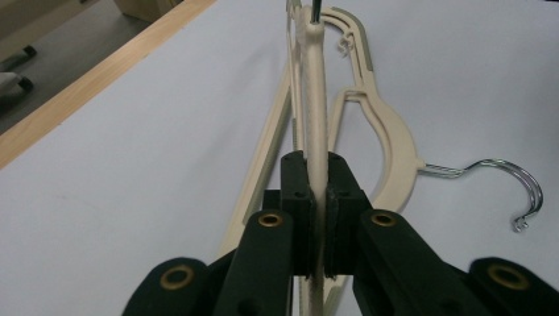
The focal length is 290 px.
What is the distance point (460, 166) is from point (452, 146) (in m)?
0.02

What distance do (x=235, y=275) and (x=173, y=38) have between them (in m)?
0.40

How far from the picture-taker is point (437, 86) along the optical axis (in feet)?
0.87

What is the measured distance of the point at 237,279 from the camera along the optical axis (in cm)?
5.3

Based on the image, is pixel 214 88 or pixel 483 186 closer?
pixel 483 186

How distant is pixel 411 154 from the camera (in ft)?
0.75

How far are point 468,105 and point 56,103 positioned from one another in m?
0.49

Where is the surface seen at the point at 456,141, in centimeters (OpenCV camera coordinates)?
(14.4, -1.4, 23.1)

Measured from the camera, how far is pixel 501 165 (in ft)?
0.70

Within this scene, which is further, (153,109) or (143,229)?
(153,109)

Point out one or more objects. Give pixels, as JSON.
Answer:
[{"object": "raised cream hanger", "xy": [313, 99]}]

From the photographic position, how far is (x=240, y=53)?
34.2 centimetres

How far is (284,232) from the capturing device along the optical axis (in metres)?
0.07

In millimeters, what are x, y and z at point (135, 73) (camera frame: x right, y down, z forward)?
(-180, -106, 354)

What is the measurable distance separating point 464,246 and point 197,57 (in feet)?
1.09

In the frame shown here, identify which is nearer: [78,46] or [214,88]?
[214,88]

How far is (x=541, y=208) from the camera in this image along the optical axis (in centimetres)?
19.2

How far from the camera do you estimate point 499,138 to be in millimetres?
226
